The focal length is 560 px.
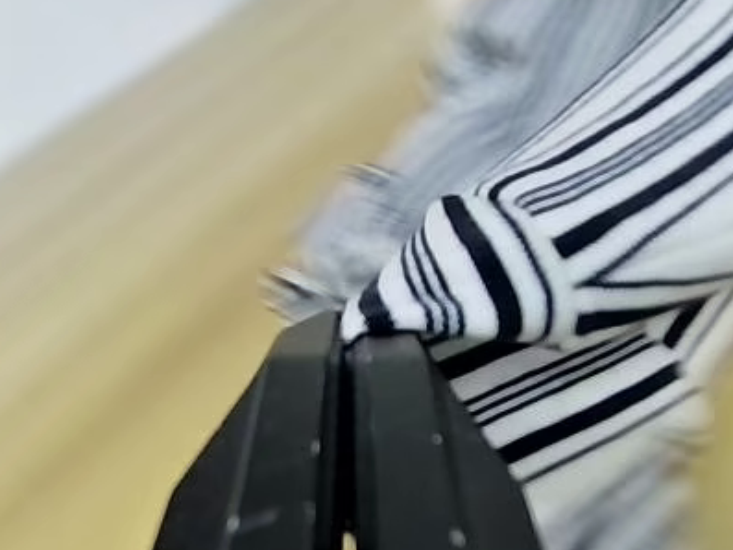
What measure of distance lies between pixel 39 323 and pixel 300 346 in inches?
11.49

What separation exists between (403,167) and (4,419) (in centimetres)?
22.2

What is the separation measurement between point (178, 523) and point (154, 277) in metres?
0.267

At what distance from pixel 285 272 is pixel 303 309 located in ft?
0.119

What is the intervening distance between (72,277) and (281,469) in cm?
33.4

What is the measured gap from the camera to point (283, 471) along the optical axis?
0.062 meters

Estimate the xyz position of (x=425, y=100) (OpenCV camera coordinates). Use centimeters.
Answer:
(3.3, -9.7, 30.8)

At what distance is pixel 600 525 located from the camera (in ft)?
0.446

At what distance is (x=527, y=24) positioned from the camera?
314 mm

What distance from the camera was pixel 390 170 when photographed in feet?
0.863

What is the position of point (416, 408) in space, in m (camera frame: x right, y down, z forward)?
(0.006, 0.017, 0.070)

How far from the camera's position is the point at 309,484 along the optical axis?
0.060 meters

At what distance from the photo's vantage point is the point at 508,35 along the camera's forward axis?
1.028ft

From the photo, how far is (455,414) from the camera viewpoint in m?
0.070

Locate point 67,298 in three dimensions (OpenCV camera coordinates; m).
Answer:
(-0.178, 0.014, 0.325)

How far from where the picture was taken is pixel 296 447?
0.211 ft

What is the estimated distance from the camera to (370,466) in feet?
0.209
